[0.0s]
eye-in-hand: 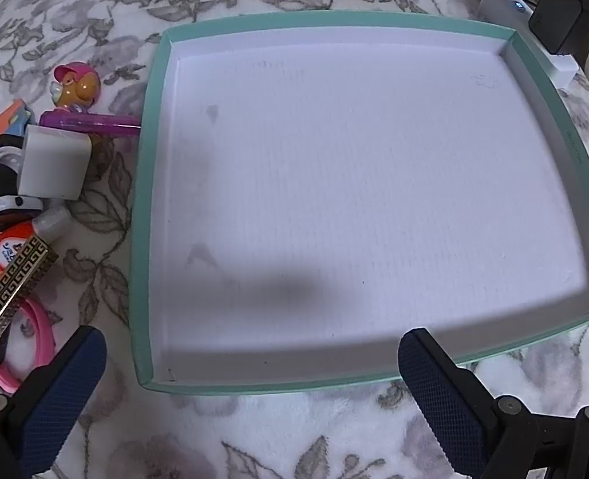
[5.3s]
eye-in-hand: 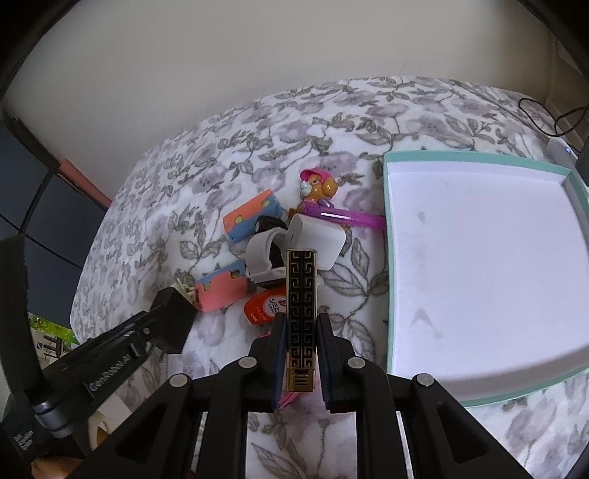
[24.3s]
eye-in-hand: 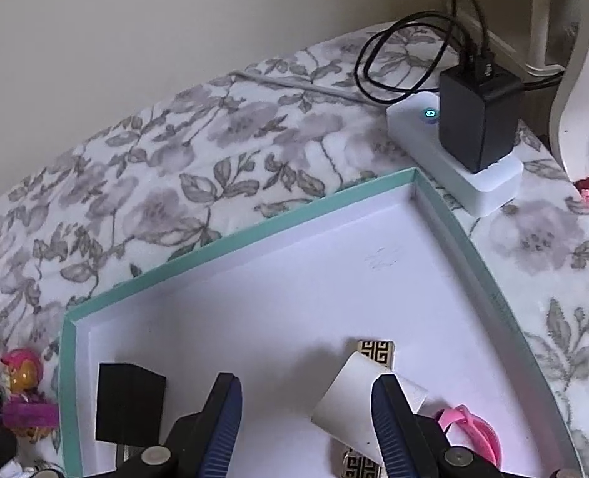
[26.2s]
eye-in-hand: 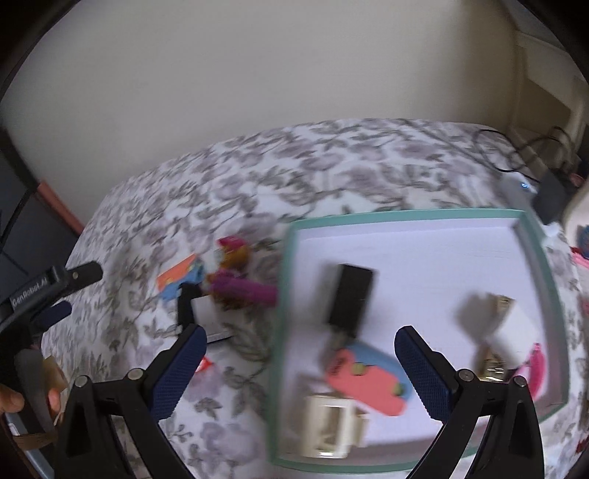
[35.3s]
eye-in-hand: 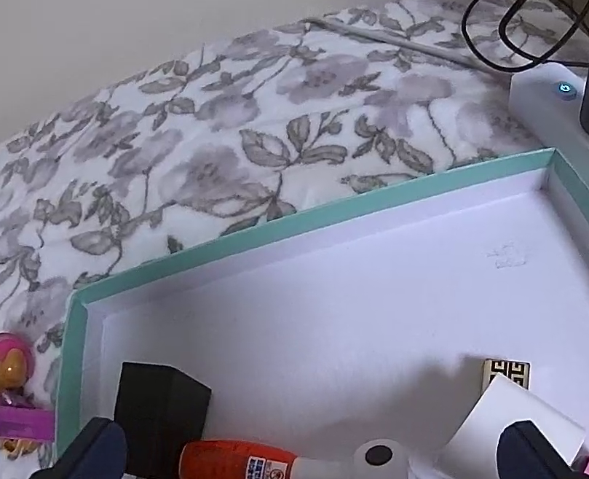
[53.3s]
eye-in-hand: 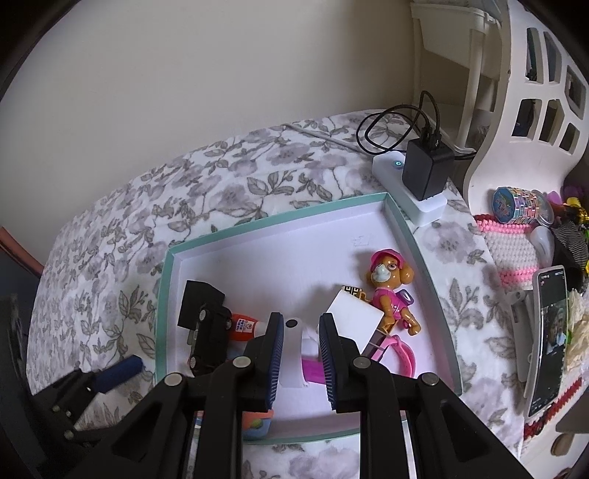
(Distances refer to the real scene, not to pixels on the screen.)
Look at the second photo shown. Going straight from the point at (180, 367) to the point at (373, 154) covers 34.2 cm.
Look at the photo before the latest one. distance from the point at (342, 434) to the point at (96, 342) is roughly 15.7 cm
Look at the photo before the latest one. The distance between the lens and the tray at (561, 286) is 19.3 cm.
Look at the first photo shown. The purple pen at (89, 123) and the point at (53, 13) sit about 25.1 cm from each other.
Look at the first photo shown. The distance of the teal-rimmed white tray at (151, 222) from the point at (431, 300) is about 15.5 cm.
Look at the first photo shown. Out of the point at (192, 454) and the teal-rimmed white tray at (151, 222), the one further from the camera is the teal-rimmed white tray at (151, 222).
